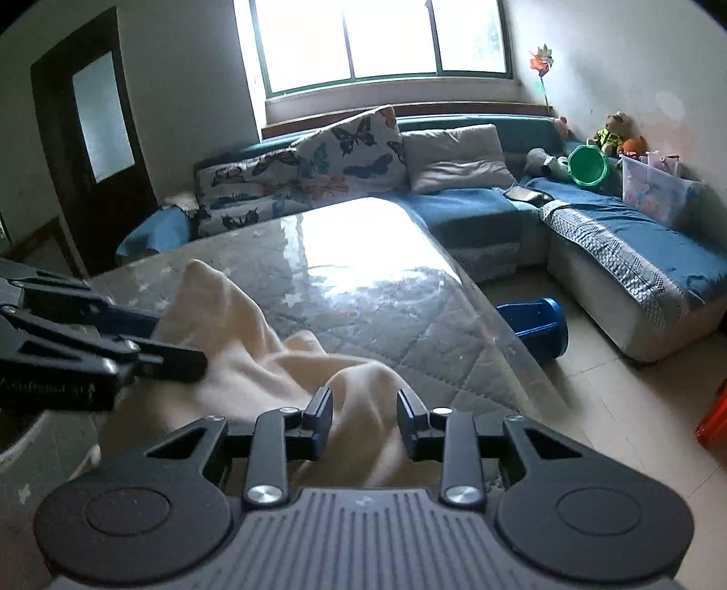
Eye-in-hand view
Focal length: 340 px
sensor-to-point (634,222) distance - 1.10 m
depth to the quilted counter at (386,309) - 0.31 m
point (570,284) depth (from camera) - 1.30 m
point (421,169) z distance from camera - 1.70 m
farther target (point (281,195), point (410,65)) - point (410,65)
